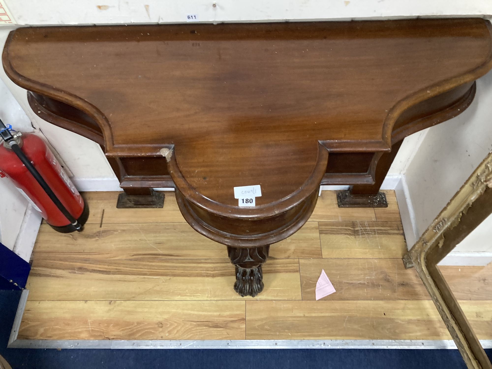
[request] Range to the pink paper scrap?
[reply] 1.72 metres
[request] Need to know if pixel (299, 118) is further from the camera than the table leg seen at (370, 190). Return a boolean.
[reply] False
[request] Range to the carved lion paw foot?
[reply] 1.65 metres
[request] Checking: how far is pixel (19, 97) from my camera right now?
[reply] 1.57 metres
[request] camera to pixel (400, 260) distance pls
[reply] 1.78 metres
[request] Pixel (439, 273) is less than 1 metre from camera, true? Return a boolean.
[reply] False
